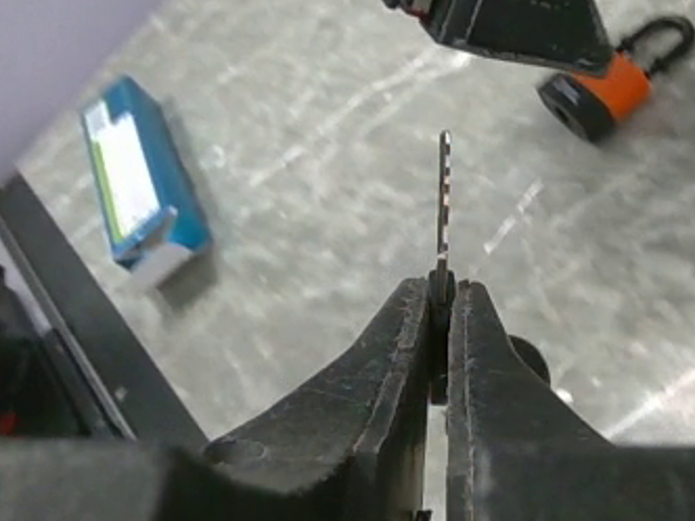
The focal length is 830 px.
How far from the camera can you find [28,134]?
0.817 m

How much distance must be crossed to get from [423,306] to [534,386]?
0.037 metres

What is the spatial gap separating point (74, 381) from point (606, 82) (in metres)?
0.383

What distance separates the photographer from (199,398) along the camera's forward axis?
0.487 metres

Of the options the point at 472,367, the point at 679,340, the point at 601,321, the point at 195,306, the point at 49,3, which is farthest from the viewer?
the point at 49,3

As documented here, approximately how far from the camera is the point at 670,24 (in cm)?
40.6

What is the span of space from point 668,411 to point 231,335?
0.865 ft

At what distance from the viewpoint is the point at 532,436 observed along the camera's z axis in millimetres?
79

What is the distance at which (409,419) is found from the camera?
0.315 feet

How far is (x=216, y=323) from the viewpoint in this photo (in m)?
0.510

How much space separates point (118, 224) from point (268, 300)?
125mm

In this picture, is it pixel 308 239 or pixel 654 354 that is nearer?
pixel 654 354

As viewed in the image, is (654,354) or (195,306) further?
(195,306)

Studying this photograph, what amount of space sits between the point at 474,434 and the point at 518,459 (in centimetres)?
4.7

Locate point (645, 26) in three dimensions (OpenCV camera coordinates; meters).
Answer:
(0.157, -0.124, 0.412)

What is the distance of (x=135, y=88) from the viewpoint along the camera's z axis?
25.82 inches

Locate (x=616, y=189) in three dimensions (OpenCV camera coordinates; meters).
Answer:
(0.129, -0.034, 0.381)

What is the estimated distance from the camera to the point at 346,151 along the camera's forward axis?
0.517 meters

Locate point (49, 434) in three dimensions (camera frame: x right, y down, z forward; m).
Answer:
(-0.179, 0.104, 0.540)

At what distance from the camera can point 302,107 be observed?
568 millimetres

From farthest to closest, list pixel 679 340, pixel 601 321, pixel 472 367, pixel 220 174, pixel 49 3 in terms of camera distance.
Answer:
pixel 49 3 → pixel 220 174 → pixel 601 321 → pixel 679 340 → pixel 472 367

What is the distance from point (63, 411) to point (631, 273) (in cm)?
36.0

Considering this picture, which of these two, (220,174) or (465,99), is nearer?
(465,99)
